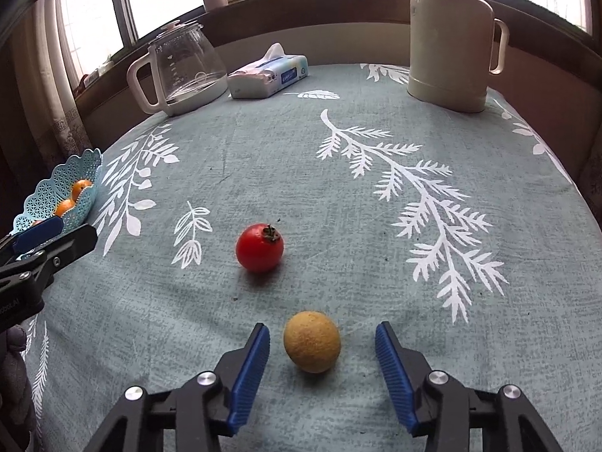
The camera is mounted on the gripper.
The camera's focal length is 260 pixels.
<question>What would you say the width of the small round yellow-brown fruit at pixel x=311, y=342 is?</question>
<answer>Roughly 1.0 inches.</answer>
<question>What would you say the width of the red tomato at pixel x=260, y=247 is?</question>
<answer>Roughly 1.1 inches.</answer>
<question>Can you tell how far the small round yellow-brown fruit at pixel x=311, y=342 is from the camera?</question>
<answer>Roughly 4.2 inches.</answer>
<question>Roughly how far is the small round yellow-brown fruit at pixel x=311, y=342 from the red tomato at pixel x=260, y=247 in the actual scene?</question>
<answer>Roughly 2.5 inches.</answer>
